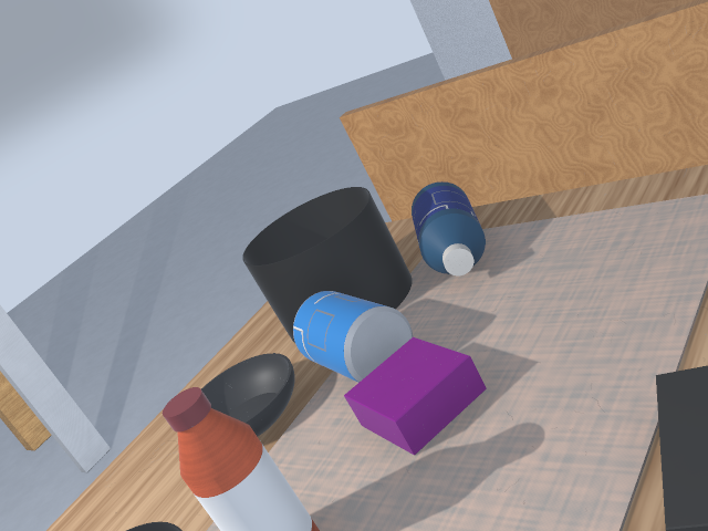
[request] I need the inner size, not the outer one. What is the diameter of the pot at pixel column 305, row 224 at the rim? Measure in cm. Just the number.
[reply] 15.6
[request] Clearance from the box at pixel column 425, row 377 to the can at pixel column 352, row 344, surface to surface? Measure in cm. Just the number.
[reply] 1.8
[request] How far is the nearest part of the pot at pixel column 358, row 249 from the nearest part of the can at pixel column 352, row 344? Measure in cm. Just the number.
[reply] 0.4
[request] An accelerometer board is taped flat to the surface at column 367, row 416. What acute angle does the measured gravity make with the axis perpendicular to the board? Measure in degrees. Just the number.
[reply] 90
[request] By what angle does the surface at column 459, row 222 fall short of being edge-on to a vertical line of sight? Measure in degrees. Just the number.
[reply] 41
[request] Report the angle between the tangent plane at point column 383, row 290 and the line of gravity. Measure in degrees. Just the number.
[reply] 1
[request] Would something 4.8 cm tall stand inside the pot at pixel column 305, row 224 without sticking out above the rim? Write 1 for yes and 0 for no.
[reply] 1
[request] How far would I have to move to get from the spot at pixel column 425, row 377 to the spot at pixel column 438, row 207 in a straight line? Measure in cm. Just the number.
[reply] 25.9
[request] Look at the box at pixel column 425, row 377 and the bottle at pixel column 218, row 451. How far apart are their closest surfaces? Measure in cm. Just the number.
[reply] 9.0
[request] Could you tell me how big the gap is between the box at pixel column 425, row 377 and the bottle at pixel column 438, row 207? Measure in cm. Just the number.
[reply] 11.5
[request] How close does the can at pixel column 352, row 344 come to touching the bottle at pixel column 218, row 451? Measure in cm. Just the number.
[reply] 13.5
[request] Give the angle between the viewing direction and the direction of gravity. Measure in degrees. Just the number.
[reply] 68
